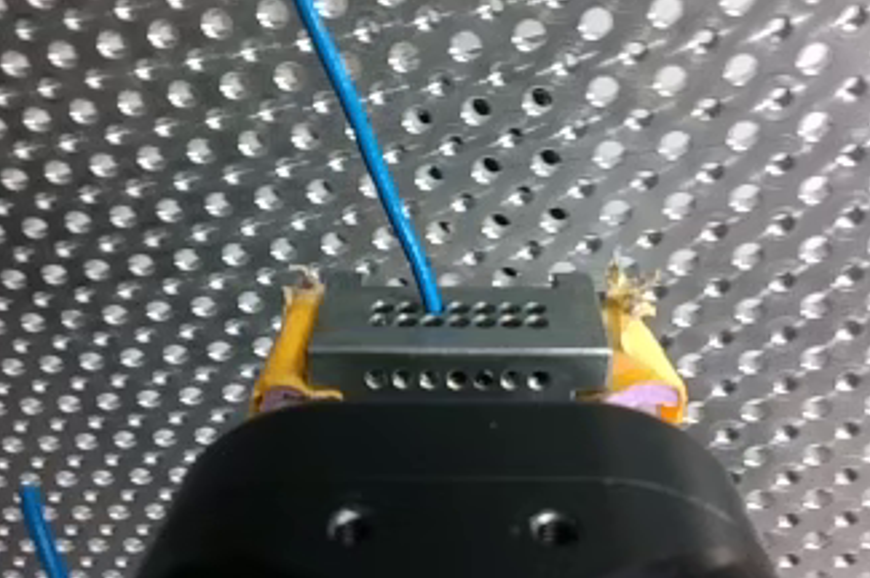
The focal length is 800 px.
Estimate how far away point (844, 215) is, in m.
0.250
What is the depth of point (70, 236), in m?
0.310
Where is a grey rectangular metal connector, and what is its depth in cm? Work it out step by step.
Position in the image: (515, 343)
Edge pixels: (314, 335), (603, 335)
Size in the image = 603 - 314 = 289 px
True size ≈ 4.3 cm
Depth = focal length * true size / size in the image = 800 * 4.3 / 289 = 11.9 cm
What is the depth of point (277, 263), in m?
0.298
